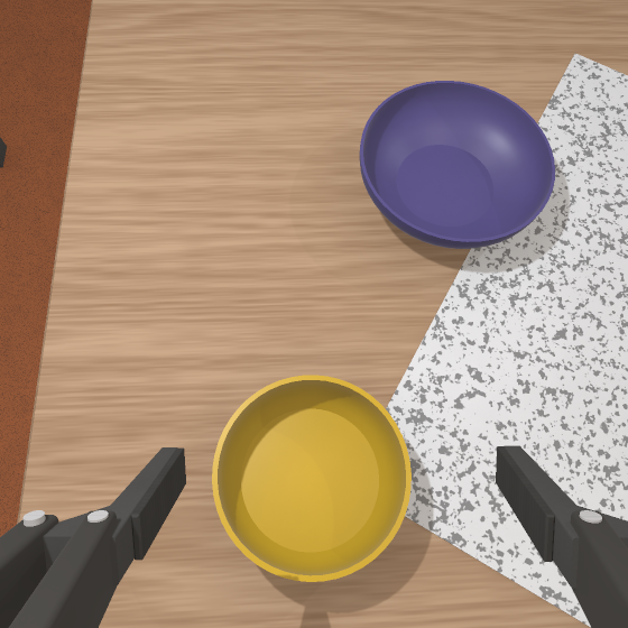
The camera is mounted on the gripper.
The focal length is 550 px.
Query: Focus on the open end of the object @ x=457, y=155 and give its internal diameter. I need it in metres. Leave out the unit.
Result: 0.115
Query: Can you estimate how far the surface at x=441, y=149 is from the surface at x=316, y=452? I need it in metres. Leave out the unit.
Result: 0.218
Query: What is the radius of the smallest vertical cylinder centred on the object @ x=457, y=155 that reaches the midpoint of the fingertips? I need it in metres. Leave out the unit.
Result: 0.210
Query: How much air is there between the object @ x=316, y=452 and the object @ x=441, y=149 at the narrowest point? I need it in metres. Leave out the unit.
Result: 0.099
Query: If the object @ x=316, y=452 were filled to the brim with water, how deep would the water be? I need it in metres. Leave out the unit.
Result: 0.027
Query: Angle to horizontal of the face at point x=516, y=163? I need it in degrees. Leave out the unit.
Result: 37
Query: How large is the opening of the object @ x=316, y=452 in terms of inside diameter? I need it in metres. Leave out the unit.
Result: 0.089
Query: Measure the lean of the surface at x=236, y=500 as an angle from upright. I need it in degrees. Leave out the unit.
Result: 32
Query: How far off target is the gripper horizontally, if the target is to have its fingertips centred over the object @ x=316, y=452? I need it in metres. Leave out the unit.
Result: 0.009
